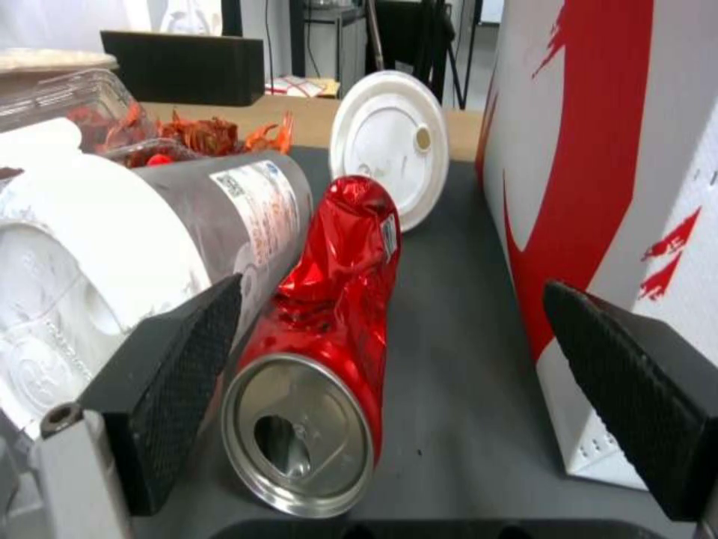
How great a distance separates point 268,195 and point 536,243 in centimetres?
13.7

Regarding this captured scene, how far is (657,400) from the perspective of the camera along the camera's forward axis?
76 mm

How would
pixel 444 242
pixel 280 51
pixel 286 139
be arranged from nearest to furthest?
pixel 444 242
pixel 286 139
pixel 280 51

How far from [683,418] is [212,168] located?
172 mm

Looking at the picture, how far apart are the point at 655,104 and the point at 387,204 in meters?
0.125

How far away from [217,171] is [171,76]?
0.516m

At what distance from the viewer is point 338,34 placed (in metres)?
1.638

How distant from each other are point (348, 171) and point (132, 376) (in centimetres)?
21.2

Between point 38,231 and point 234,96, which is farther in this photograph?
point 234,96

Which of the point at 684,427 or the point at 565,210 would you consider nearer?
the point at 684,427

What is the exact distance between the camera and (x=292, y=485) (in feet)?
0.439

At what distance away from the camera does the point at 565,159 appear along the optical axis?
15.6 cm

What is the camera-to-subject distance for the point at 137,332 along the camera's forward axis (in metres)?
0.084

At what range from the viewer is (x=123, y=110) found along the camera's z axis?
367 mm

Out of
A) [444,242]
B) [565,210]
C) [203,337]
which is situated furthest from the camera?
[444,242]

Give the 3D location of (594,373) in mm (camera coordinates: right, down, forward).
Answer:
(63, 21, 97)

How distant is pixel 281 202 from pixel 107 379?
0.135 metres

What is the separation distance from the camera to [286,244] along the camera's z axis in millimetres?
199

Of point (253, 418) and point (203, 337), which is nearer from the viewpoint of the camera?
point (203, 337)

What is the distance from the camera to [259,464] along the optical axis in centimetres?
13.1

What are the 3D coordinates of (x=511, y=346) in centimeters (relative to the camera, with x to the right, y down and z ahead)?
(8.4, 3.2, 20.2)

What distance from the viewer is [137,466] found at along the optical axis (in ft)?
0.220

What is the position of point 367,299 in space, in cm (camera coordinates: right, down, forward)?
(0.3, 0.9, 15.7)
